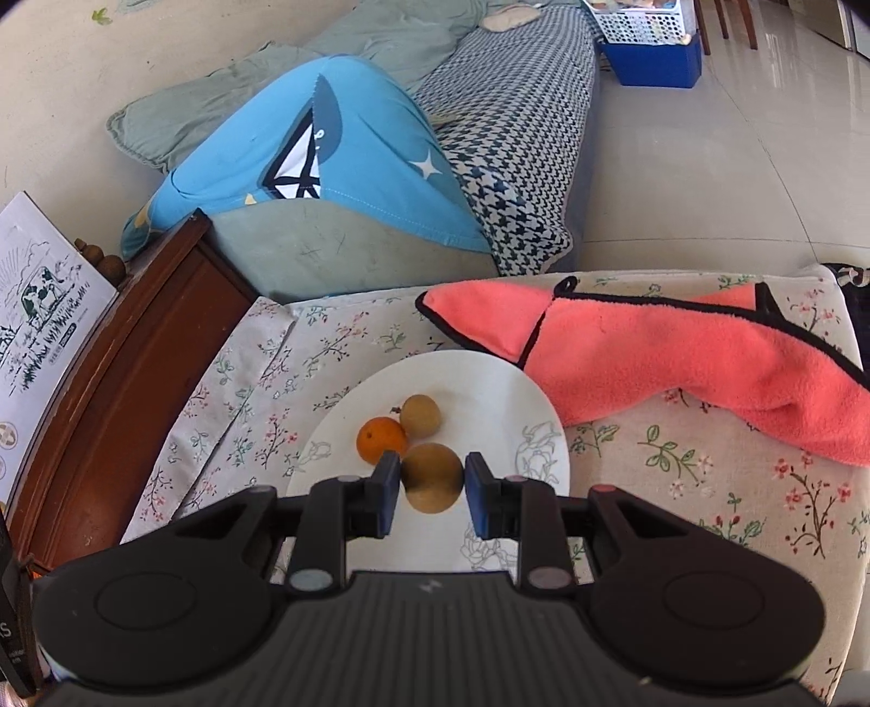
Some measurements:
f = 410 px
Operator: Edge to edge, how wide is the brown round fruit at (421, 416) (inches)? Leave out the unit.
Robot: 1.0
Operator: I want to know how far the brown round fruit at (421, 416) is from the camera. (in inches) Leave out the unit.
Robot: 10.0
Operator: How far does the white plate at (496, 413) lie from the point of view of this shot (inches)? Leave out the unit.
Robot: 9.7
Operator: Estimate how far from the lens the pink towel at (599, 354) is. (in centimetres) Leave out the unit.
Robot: 21.2
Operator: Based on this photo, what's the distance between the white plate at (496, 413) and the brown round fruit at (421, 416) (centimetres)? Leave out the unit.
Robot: 4.7
